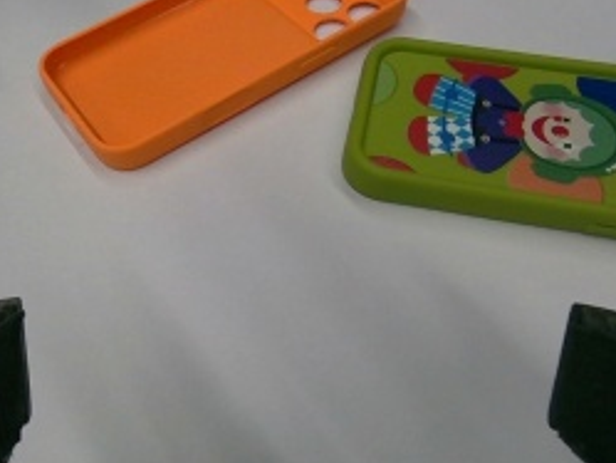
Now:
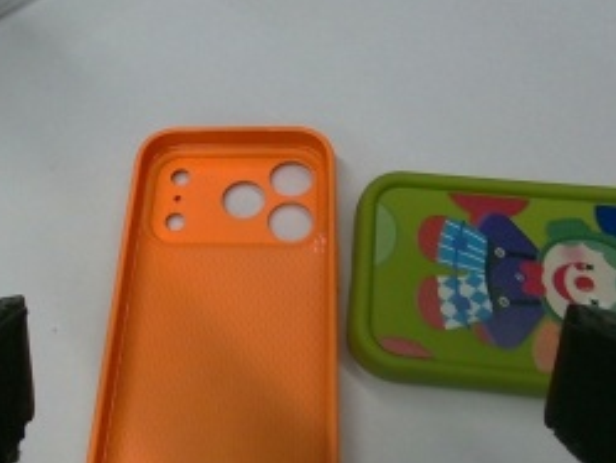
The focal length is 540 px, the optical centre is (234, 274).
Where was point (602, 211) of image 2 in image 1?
[583, 81]
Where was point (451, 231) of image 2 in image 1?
[445, 85]
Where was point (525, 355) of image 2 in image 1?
[500, 178]
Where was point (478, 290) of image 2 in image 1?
[463, 129]
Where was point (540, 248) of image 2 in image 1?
[523, 103]
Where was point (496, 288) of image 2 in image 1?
[479, 128]
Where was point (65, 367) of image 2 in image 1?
[87, 170]
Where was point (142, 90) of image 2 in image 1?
out of view
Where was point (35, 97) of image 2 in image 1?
out of view
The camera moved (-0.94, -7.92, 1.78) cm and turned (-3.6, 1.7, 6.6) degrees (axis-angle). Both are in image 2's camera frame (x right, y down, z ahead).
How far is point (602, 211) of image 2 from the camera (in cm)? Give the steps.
Same point in image 1: (583, 81)
Lens distortion: small
With the camera's turn undone = (583, 81) rotated by (3.6, -1.7, -6.6) degrees = (543, 7)
Shift in y = 7 - 211 = -204 px
Pixels from centre = 7 - 274 = -267 px
Depth = (focal length * move down - pixels from centre * move ahead) / shift = (540 * (-7.92) - (-267) * 1.78) / (-204) = (-4276.8 - (-475.26)) / (-204) = -3801.54 / (-204) = 18.6 cm
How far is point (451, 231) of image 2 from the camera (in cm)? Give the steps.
Same point in image 1: (445, 85)
Lens distortion: small
With the camera's turn undone = (445, 85) rotated by (3.6, -1.7, -6.6) degrees = (407, 26)
Shift in y = 26 - 231 = -205 px
Pixels from centre = 26 - 274 = -248 px
Depth = (focal length * move down - pixels from centre * move ahead) / shift = (540 * (-7.92) - (-248) * 1.78) / (-205) = (-4276.8 - (-441.44)) / (-205) = -3835.36 / (-205) = 18.7 cm
